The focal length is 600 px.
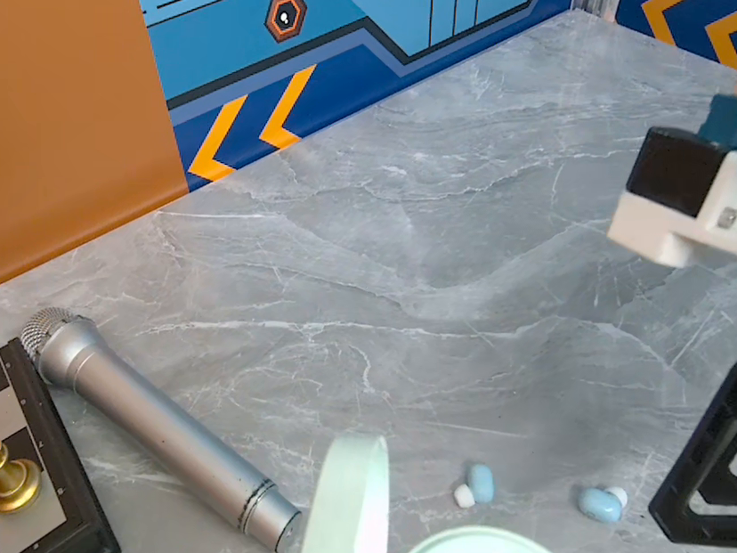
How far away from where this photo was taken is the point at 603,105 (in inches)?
25.45

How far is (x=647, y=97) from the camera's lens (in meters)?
0.654

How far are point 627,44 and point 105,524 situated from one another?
714 millimetres

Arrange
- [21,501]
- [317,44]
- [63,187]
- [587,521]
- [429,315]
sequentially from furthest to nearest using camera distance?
1. [317,44]
2. [63,187]
3. [429,315]
4. [587,521]
5. [21,501]

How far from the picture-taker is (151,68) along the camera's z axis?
1.641 ft

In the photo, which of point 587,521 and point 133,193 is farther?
point 133,193

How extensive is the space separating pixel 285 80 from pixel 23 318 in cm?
32.6

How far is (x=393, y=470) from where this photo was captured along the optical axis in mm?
377

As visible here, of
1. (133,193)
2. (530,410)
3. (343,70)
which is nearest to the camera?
(530,410)

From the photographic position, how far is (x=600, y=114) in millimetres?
637

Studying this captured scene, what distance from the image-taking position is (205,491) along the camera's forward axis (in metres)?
0.341

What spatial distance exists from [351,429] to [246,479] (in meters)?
0.082

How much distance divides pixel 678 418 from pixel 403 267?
0.692 ft

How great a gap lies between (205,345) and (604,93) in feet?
1.602

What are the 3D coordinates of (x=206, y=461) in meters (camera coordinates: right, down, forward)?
(-0.098, 0.102, 0.345)

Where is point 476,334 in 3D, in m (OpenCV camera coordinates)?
(0.075, 0.039, 0.449)

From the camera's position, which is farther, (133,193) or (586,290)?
(133,193)

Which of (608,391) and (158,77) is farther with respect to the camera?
(158,77)

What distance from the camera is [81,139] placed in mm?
493

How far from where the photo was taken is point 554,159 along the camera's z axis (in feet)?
1.925

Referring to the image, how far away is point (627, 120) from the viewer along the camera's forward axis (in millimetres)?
626

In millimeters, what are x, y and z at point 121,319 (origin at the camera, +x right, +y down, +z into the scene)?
(-199, 32, 459)

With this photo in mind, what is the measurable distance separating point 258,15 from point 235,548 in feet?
1.392
